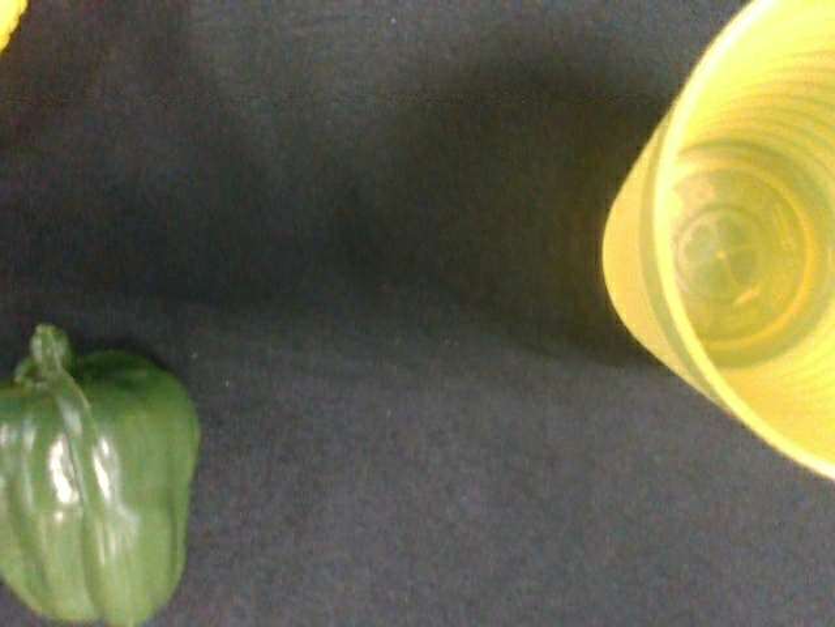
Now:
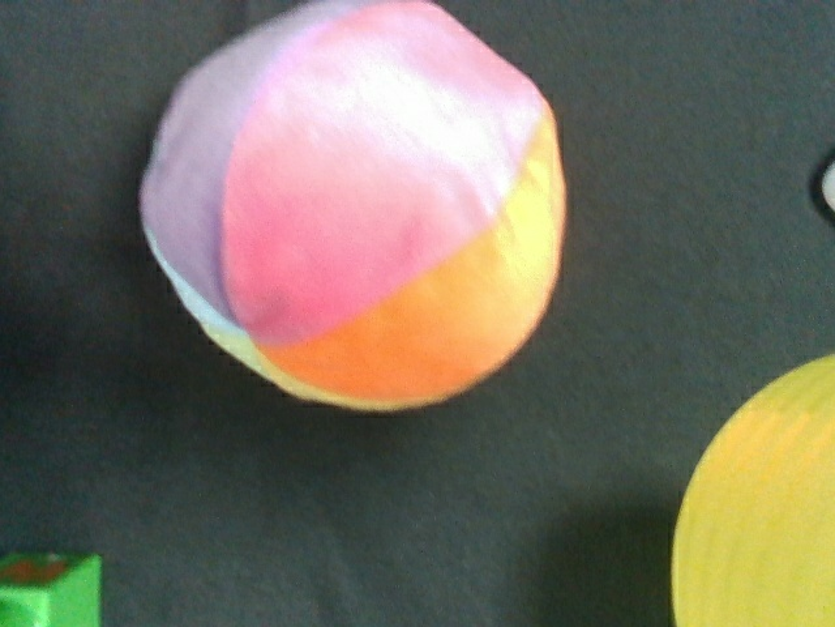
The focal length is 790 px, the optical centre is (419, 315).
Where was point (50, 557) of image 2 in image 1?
out of view
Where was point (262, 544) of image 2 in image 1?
out of view
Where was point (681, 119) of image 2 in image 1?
out of view
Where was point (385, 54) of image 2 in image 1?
out of view
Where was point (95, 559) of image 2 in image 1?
out of view
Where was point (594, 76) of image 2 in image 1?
out of view
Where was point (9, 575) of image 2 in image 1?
out of view
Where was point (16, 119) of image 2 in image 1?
out of view
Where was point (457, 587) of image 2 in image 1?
out of view
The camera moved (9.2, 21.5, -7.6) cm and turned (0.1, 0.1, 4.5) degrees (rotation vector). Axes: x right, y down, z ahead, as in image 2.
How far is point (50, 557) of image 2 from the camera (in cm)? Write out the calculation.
Match in image 1: out of view, so can't triangulate
Depth: about 27.2 cm
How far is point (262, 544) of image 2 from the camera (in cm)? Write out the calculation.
Match in image 1: out of view, so can't triangulate
Depth: about 27.3 cm
